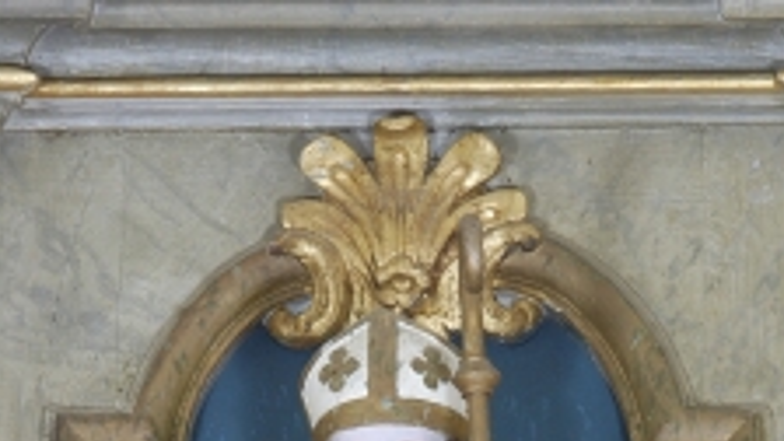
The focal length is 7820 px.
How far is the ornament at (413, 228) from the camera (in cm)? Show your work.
Edge pixels: (279, 238), (538, 238)
True size ≈ 24.1 cm
Size in pixels = 538 - 279 = 259 px
Depth = focal length * true size / size in pixels = 7820 * 24.1 / 259 = 727.7 cm
